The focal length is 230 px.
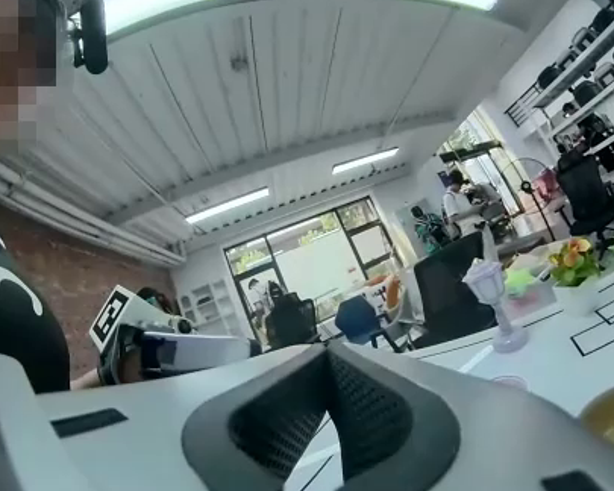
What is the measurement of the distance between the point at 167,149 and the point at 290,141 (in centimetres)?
145.8

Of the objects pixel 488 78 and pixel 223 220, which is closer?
pixel 488 78

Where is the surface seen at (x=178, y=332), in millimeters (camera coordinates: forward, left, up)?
(223, 138, -93)

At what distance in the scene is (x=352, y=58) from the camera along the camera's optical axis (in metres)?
1.801

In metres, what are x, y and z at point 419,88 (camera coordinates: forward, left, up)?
(2.449, -1.474, 2.096)

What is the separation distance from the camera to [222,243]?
13.988 ft

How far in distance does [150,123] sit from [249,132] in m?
1.027

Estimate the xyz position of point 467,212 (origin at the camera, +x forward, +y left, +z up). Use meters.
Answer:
(2.184, -1.786, 0.349)

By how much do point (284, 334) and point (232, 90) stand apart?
2.375 metres

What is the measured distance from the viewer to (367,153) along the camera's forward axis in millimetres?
3497

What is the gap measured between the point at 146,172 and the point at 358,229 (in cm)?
352.0

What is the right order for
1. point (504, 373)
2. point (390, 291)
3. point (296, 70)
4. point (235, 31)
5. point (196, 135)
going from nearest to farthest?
point (504, 373) < point (235, 31) < point (296, 70) < point (196, 135) < point (390, 291)

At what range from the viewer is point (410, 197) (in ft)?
14.398

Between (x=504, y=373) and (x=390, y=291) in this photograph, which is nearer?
(x=504, y=373)

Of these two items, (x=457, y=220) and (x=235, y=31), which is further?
(x=457, y=220)

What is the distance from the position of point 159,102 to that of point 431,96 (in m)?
3.399

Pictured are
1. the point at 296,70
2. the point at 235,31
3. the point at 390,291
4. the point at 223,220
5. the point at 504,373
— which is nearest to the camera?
the point at 504,373

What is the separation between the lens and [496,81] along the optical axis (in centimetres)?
221.8

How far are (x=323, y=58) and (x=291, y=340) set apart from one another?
8.940 feet

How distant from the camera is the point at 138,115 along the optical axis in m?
1.577

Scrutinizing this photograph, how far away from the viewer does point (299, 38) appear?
1.474 meters

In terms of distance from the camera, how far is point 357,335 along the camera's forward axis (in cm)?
213.2

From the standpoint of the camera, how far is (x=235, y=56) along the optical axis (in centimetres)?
146.6
